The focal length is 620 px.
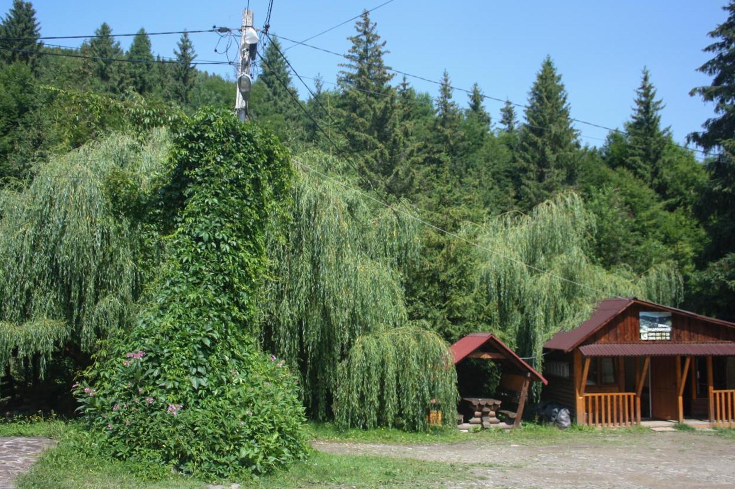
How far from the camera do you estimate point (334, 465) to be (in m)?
9.02

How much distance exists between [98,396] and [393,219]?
398 inches

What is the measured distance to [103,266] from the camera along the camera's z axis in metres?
13.1

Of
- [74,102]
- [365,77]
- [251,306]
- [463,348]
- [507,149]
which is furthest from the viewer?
[507,149]

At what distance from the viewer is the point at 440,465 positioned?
10.3m

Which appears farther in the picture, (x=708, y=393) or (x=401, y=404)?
(x=708, y=393)

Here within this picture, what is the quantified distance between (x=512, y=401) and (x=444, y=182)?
14.1 metres

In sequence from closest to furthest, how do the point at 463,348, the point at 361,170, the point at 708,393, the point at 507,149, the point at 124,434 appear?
the point at 124,434
the point at 463,348
the point at 708,393
the point at 361,170
the point at 507,149

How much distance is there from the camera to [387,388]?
1397 cm

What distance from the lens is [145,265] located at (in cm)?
1169

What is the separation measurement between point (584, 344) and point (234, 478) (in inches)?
458

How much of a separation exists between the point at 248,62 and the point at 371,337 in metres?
6.95

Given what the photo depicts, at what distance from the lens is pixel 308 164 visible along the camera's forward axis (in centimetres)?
1556

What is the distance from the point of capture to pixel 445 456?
1173cm

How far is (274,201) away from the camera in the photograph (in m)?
10.9

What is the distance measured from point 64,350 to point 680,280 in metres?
20.1

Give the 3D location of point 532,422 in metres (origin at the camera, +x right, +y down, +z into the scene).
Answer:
(4.68, 5.07, 17.62)

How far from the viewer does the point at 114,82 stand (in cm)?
4011

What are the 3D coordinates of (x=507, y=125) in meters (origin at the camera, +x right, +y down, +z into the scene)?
(14.32, -12.30, 63.47)

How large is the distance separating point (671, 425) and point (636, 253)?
35.9 feet

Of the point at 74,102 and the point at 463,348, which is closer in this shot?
the point at 74,102

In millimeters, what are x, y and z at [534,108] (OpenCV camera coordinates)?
(11141, -9118, 41280)

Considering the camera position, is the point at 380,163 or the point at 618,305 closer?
the point at 618,305
